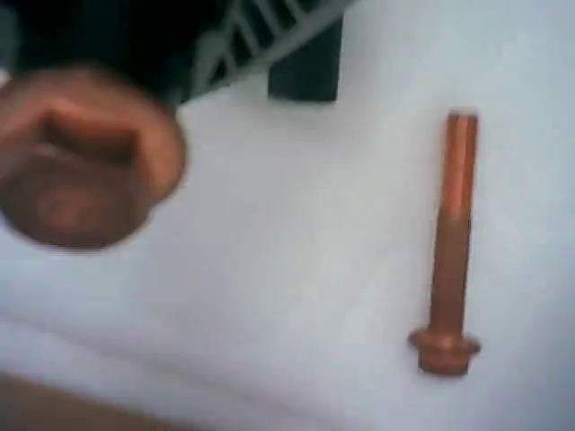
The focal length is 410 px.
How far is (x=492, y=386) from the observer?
0.220m

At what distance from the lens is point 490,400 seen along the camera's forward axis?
21.7 centimetres

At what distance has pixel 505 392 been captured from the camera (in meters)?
0.218

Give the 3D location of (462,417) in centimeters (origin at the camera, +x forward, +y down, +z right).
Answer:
(21.5, 11.0, 9.5)

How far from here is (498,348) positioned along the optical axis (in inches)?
8.89

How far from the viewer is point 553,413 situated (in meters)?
0.213

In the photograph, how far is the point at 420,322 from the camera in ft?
0.763

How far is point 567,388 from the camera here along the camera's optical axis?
0.217 metres

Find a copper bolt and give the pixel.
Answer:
[85, 161]

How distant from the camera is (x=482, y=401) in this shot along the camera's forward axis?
217 millimetres
